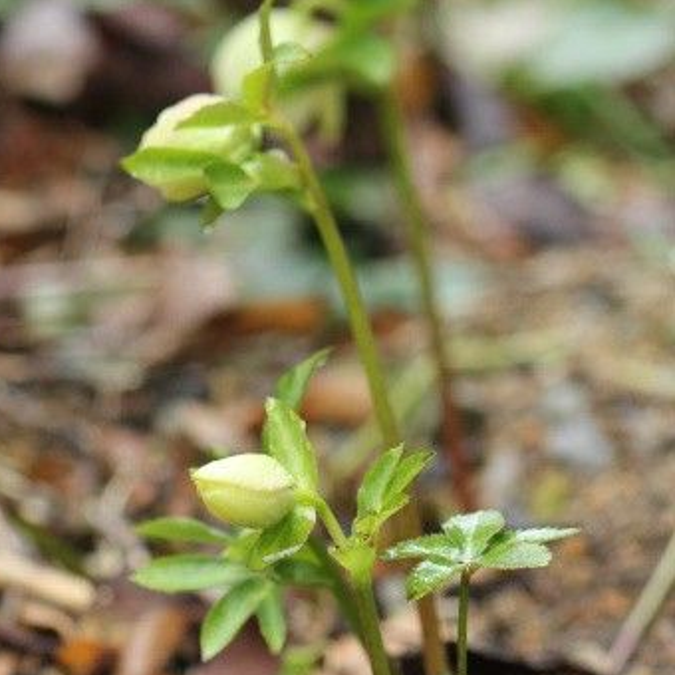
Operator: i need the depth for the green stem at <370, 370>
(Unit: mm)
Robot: It's about 666 millimeters away.
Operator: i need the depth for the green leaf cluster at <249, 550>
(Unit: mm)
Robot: It's about 625 millimeters away.
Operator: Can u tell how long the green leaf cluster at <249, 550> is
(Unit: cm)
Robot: About 8.3 centimeters.
